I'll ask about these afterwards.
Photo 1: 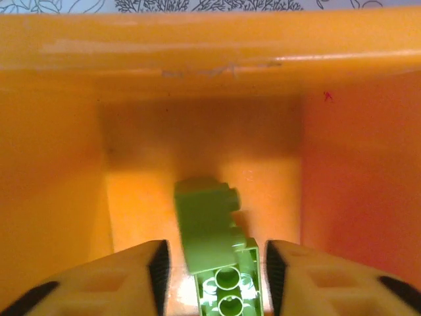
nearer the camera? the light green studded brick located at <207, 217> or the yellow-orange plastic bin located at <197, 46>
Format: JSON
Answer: {"result": "yellow-orange plastic bin"}
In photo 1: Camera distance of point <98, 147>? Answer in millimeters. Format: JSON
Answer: {"result_mm": 117}
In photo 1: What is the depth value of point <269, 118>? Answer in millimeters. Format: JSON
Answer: {"result_mm": 123}
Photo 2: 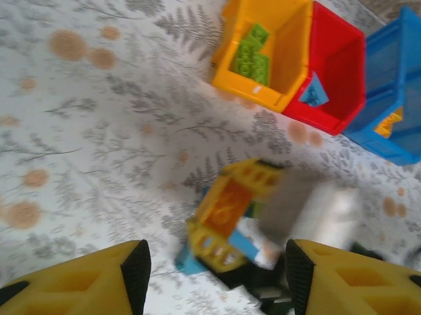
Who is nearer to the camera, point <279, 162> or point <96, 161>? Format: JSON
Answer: {"result": "point <96, 161>"}
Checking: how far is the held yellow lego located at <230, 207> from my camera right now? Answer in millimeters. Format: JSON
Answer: {"result_mm": 216}
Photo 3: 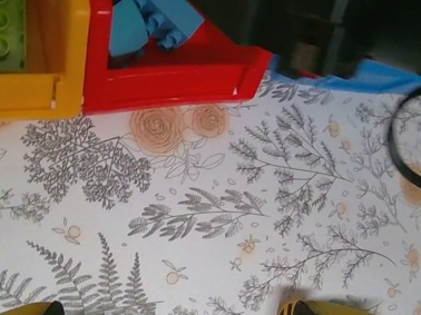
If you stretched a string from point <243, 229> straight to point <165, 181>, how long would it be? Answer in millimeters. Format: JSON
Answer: {"result_mm": 71}
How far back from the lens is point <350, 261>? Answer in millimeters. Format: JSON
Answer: {"result_mm": 367}
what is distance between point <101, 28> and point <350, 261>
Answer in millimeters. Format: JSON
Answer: {"result_mm": 274}
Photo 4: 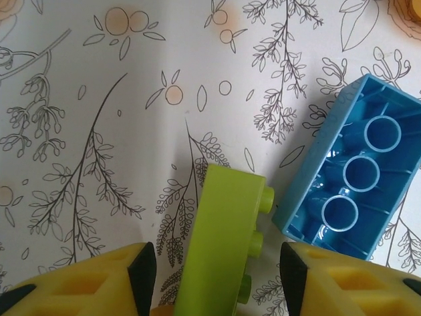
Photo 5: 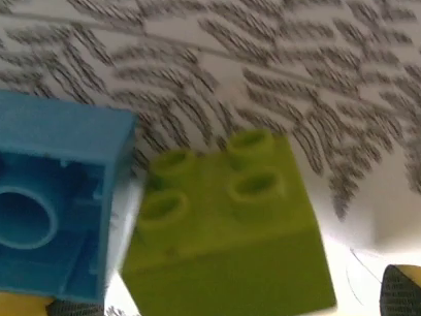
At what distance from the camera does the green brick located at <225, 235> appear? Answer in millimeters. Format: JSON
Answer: {"result_mm": 62}
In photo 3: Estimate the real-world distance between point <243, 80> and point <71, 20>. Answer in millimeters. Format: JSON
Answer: {"result_mm": 123}
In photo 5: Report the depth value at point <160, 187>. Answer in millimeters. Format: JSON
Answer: {"result_mm": 77}
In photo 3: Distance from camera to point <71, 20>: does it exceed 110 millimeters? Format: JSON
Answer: {"result": true}
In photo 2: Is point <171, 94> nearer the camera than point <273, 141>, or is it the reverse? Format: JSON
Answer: {"result": "point <171, 94>"}
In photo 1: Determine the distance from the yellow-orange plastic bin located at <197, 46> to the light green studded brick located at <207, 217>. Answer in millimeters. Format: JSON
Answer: {"result_mm": 72}
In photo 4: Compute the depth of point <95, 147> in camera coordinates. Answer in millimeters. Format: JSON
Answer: {"result_mm": 116}
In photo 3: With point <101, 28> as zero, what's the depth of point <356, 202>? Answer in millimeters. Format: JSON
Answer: {"result_mm": 167}
